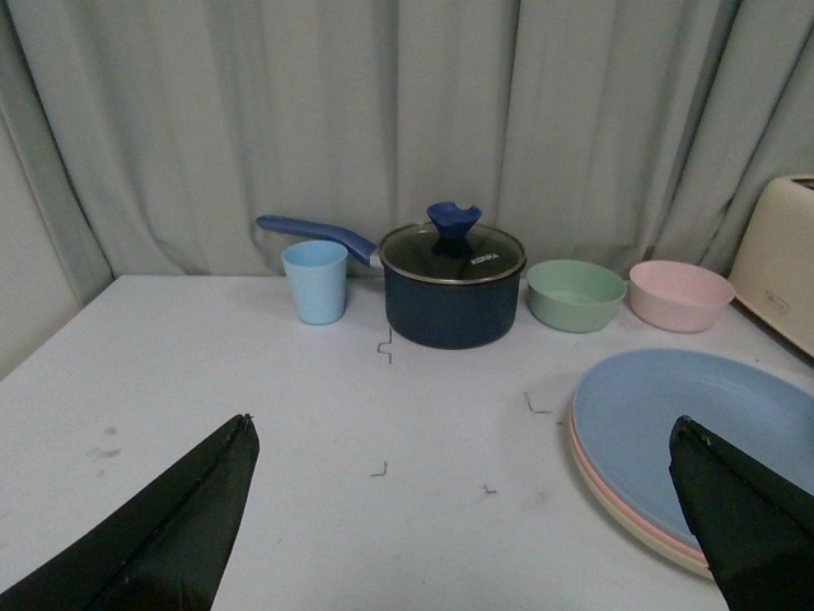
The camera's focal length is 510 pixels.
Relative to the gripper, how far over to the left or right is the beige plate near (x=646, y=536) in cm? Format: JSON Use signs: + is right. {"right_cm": 15.3}
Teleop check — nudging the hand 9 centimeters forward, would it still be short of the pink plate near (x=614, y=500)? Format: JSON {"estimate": true}
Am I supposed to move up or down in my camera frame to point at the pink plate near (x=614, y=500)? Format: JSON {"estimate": "down"}
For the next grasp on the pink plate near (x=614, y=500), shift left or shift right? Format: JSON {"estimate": "right"}
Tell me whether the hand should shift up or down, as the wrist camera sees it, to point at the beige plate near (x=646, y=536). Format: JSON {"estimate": "down"}
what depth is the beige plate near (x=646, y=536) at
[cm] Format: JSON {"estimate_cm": 33.9}
